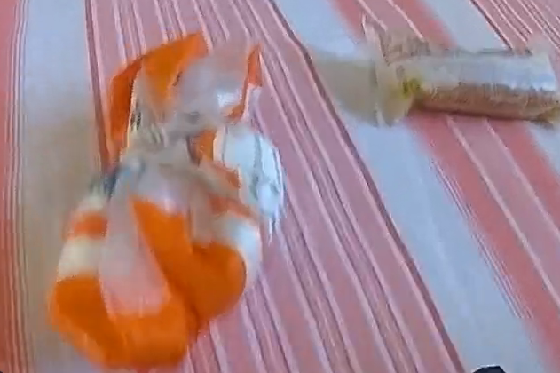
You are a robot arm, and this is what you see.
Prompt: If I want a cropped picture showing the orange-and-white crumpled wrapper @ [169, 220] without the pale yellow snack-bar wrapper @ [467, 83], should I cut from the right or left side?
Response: right

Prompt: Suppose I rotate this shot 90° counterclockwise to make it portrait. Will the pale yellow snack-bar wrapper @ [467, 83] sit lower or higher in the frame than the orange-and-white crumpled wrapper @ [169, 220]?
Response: higher

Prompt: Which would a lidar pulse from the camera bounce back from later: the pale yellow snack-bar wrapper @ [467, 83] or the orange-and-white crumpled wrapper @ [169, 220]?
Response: the pale yellow snack-bar wrapper

